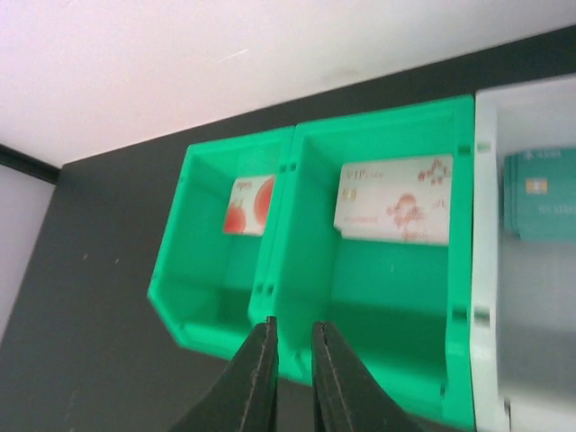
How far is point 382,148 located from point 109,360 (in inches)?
15.43

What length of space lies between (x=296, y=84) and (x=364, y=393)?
0.352m

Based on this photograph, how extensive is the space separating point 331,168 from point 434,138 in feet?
0.271

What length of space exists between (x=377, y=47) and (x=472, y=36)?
0.075 metres

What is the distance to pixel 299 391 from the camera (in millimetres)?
280

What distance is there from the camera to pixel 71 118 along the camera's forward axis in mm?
507

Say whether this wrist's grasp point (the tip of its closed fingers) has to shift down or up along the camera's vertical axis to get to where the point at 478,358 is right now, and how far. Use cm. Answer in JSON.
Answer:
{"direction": "down", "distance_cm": 3.2}

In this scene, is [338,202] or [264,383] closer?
[264,383]

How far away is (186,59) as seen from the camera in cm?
35.6

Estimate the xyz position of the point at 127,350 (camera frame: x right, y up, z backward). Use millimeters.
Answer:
(-183, -155, -406)

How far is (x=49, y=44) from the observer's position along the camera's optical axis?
0.363 m

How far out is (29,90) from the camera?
1.486 feet

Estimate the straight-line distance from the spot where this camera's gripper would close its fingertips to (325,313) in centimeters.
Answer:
19.2

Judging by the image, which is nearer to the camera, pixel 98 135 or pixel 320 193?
pixel 320 193

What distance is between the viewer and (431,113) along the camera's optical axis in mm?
212

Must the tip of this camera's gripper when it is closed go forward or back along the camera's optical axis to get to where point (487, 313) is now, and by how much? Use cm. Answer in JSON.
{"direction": "forward", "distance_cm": 6.7}

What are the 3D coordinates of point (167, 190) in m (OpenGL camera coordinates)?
(-0.153, 0.035, -0.463)

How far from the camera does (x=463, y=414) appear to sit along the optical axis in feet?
0.607

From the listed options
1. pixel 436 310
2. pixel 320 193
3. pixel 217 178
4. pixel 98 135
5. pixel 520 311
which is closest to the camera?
pixel 520 311

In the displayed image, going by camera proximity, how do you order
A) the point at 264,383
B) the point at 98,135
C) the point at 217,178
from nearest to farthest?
1. the point at 264,383
2. the point at 217,178
3. the point at 98,135

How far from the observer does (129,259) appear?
0.462 metres

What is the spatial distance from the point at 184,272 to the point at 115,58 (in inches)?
9.49

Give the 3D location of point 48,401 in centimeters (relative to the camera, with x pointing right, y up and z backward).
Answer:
(-31.0, -24.3, -45.8)

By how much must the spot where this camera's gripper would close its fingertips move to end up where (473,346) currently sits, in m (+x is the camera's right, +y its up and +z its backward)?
(0.085, -0.027, -0.066)

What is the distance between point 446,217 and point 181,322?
23.5 centimetres

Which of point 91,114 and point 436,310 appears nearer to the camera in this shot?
point 436,310

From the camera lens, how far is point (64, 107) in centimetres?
47.9
